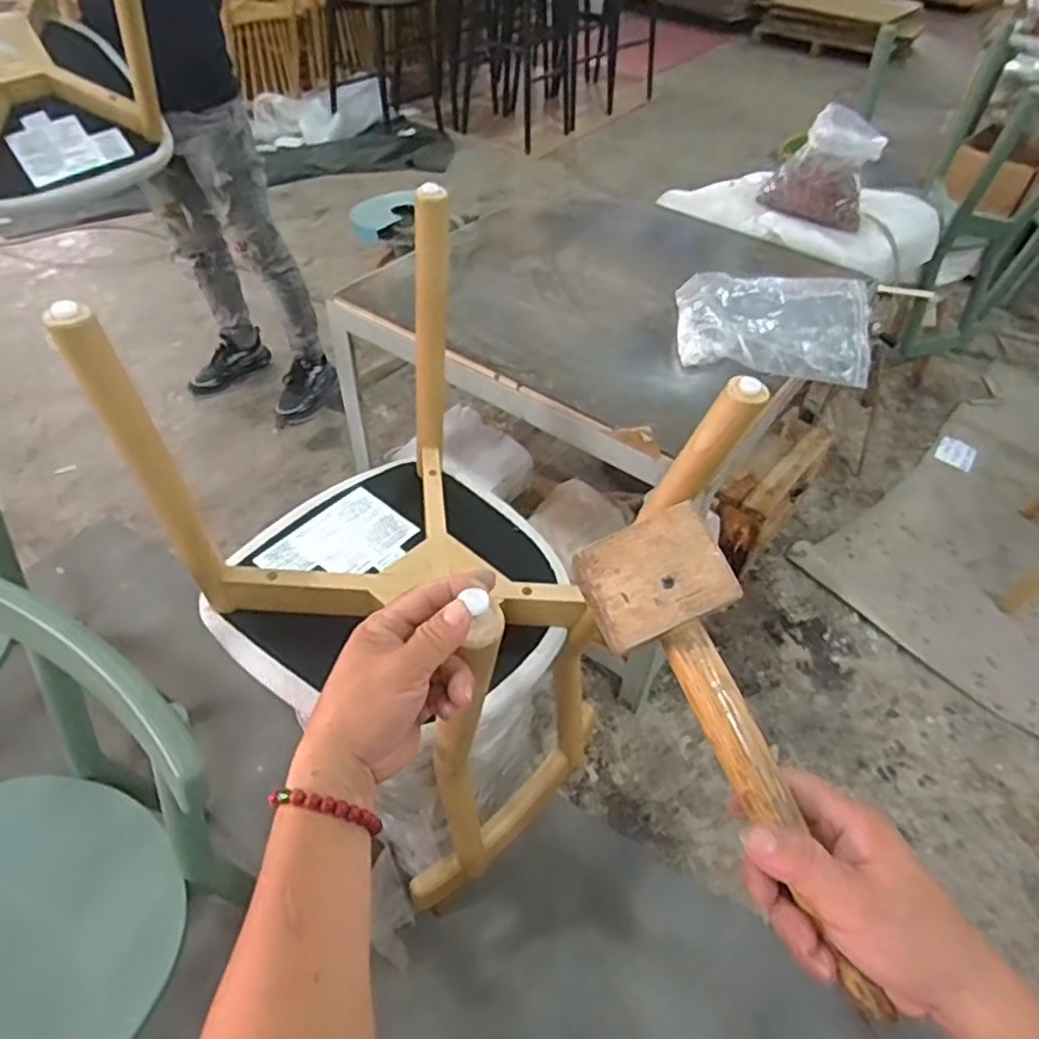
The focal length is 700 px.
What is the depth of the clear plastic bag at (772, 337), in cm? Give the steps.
Opposite edges: (676, 324), (870, 331)
Actual size ~ 34.8 cm
Apparent size = sqrt((870 - 676)**2 + (331 - 324)**2) = 194 px
Distance from the camera = focal length * actual size / apparent size = 700 * 34.8 / 194 = 125.6 cm
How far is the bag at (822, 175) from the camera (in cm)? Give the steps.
Opposite edges: (844, 105), (805, 221)
Actual size ~ 27.4 cm
Apparent size = sqrt((844 - 805)**2 + (221 - 105)**2) = 122 px
Distance from the camera = focal length * actual size / apparent size = 700 * 27.4 / 122 = 157.2 cm
